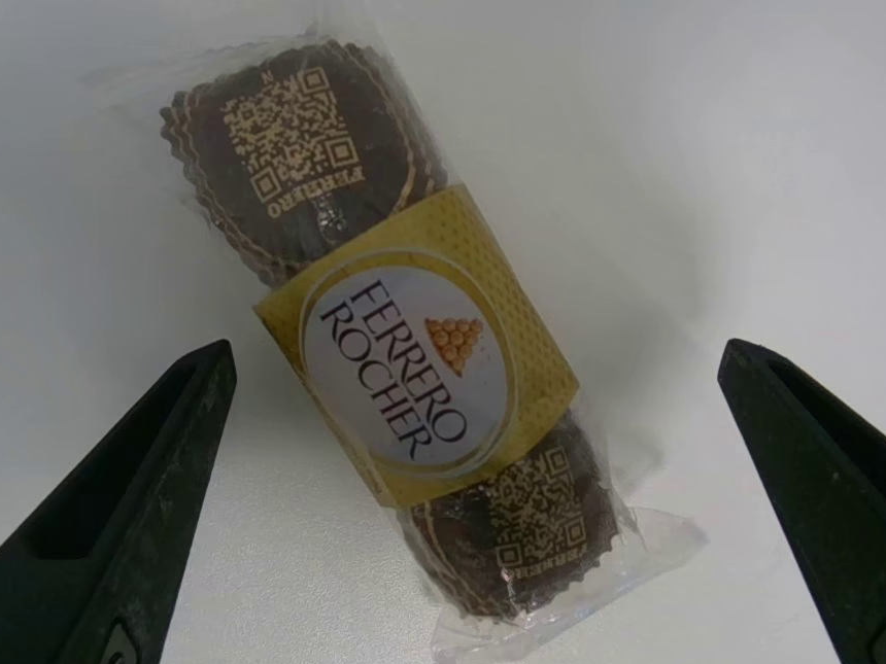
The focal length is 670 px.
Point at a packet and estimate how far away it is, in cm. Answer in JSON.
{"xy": [397, 312], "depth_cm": 10.4}
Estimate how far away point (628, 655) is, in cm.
15.6
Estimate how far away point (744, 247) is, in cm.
14.8
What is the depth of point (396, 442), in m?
0.11
